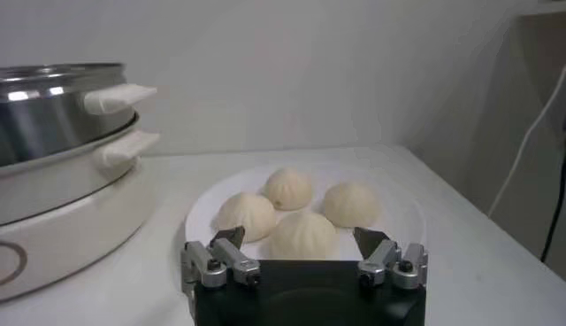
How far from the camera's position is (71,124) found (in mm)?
290

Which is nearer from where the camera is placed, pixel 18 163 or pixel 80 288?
pixel 18 163

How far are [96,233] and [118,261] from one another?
0.153ft

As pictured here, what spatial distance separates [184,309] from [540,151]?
31.13 inches

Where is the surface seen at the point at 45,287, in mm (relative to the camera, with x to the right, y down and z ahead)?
(-269, 137, 321)

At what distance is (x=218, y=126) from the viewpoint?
2.160ft

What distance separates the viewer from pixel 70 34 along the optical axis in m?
0.574

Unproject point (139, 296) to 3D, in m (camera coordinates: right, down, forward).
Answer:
(-0.158, 0.141, 0.308)

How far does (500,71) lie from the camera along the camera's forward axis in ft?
2.062

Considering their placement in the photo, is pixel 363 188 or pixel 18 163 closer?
pixel 18 163

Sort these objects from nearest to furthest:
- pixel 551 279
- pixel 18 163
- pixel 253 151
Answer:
pixel 18 163 < pixel 551 279 < pixel 253 151

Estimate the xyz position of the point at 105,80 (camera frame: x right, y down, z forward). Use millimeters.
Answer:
(-203, -94, 322)

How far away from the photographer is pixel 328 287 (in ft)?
0.472

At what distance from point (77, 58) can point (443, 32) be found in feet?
2.483

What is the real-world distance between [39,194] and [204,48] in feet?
1.353

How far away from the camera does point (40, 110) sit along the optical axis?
267 millimetres

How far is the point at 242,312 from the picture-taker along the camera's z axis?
0.126 metres

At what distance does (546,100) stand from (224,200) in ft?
2.475

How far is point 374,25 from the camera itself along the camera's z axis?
0.582 metres

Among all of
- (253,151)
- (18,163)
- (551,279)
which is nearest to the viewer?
(18,163)

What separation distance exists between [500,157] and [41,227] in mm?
898

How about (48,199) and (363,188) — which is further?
(363,188)

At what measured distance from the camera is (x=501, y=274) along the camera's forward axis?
328mm
